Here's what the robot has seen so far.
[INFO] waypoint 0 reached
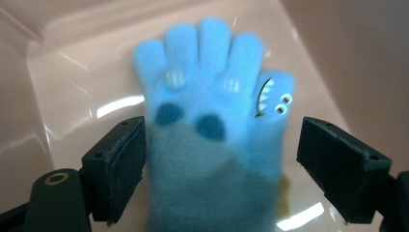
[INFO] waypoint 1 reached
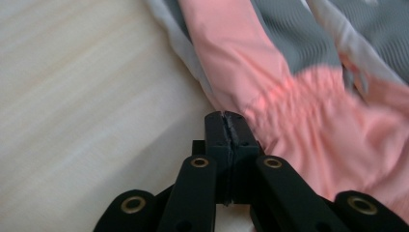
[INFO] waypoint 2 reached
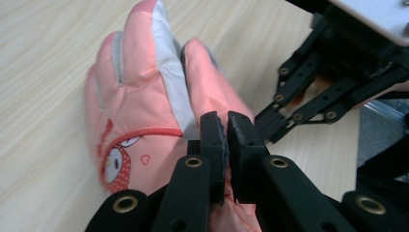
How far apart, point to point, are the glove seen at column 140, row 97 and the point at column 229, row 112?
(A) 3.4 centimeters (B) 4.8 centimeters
B
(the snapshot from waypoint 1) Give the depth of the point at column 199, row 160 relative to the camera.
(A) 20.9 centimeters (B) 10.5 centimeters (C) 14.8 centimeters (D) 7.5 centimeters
D
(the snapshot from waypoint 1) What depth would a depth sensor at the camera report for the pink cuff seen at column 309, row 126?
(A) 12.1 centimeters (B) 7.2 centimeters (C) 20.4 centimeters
A
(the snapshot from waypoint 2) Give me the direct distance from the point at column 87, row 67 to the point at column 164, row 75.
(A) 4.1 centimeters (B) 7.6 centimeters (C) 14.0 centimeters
C
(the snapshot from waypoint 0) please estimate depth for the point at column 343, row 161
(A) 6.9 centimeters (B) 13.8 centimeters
A
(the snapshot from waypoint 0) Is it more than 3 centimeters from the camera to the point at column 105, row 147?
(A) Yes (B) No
A
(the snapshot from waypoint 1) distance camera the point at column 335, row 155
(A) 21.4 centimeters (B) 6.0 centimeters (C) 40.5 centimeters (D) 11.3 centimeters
D
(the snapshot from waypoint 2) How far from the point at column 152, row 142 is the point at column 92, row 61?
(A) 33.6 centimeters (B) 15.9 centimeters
B
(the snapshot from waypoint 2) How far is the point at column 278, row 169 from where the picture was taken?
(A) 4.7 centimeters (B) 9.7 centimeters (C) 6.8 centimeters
C
